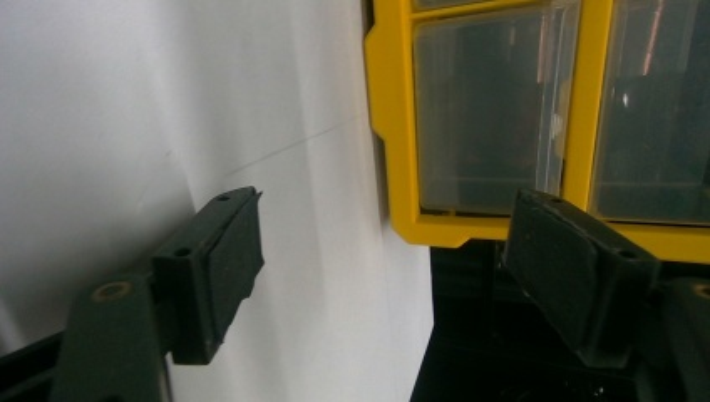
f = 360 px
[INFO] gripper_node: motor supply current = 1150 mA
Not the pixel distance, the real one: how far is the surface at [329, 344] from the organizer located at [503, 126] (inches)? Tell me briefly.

Just about 5.9 inches.

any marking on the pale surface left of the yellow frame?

A thin, faint line

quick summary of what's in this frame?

A wrist-camera view of dark gripper fingers open in front of a yellow-framed unit with clear plastic compartments, beside a pale white-grey surface.

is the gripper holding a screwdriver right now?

No, it's not.

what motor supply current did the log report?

1150 mA

